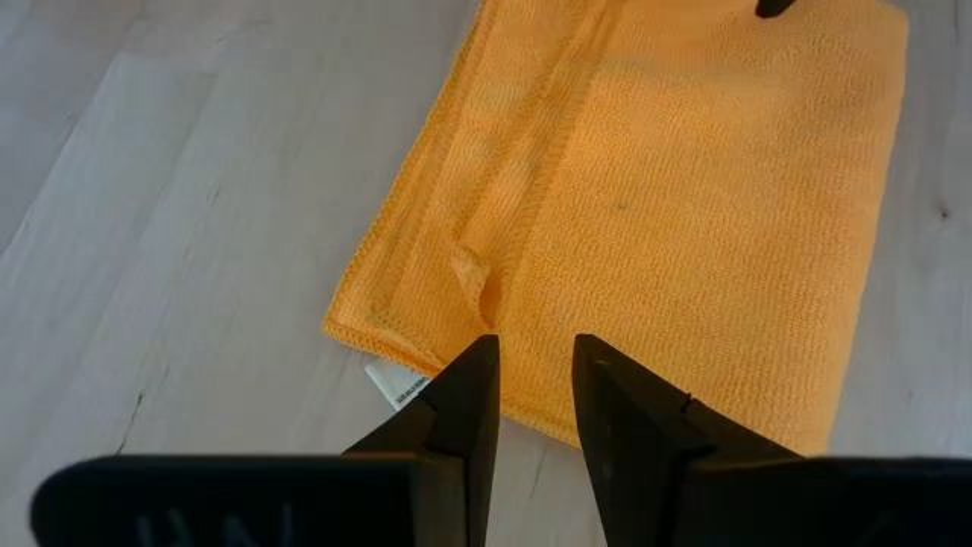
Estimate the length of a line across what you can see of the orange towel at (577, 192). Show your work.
Physical span ≈ 17.4 cm
Edges: (407, 159), (869, 250)
Span in pixels = sqrt((869 - 407)^2 + (250 - 159)^2) = 471 px
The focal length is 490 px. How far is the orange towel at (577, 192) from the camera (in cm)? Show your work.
Depth = focal length * physical span / span in pixels = 490 * 17.4 / 471 = 18.1 cm
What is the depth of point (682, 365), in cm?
16.5
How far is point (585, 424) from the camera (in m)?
0.093
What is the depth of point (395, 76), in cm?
21.0
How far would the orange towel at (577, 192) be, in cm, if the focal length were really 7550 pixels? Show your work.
Depth = focal length * physical span / span in pixels = 7550 * 17.4 / 471 = 278.9 cm
